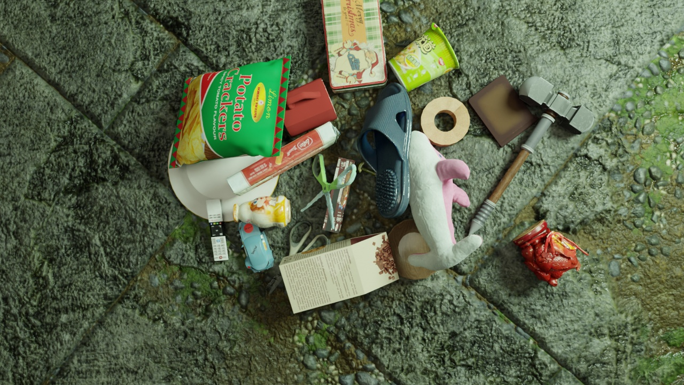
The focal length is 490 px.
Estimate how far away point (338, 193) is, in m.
0.936
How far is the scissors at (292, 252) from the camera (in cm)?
97.1
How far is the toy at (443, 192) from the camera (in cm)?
90.5
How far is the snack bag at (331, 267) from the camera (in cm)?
93.1
